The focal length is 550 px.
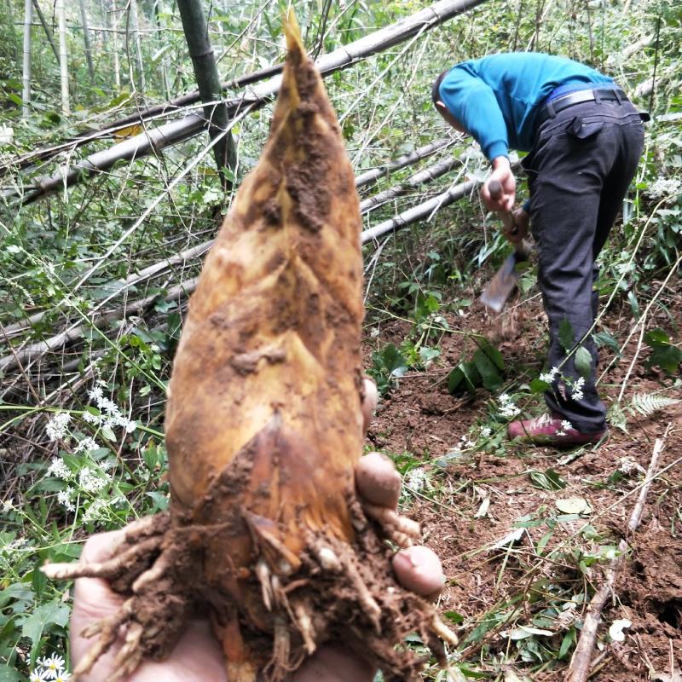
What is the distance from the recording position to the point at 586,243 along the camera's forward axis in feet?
8.64

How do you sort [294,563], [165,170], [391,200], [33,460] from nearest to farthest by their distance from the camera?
1. [294,563]
2. [33,460]
3. [165,170]
4. [391,200]

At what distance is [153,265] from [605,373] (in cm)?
244

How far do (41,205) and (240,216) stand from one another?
2585 mm

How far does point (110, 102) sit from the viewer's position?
2748 mm

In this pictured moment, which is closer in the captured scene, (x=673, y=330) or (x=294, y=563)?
(x=294, y=563)

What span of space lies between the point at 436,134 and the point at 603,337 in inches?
91.2

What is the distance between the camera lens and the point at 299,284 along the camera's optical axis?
1.02 m

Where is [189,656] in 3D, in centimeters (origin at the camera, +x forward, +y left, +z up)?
(106, 29, -61)

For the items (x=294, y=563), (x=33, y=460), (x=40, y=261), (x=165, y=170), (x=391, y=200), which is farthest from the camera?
(x=391, y=200)

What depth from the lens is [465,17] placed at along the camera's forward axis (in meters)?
4.28

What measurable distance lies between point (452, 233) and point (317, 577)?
11.0 ft

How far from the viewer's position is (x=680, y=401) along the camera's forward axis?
7.78 ft

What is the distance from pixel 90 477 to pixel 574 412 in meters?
1.97

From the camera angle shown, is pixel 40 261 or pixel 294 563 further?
pixel 40 261

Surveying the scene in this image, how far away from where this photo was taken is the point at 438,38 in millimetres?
4234

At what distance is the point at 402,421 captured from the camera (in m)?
2.87

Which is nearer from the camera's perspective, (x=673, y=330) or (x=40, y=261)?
(x=40, y=261)

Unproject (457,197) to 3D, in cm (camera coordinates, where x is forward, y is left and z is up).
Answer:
(370, -78, 97)

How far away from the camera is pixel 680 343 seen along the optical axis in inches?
115

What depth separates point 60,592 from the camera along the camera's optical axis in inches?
59.2

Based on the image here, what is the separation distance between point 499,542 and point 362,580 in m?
1.14

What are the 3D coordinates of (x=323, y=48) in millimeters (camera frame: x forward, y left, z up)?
(3348, 106, 1784)
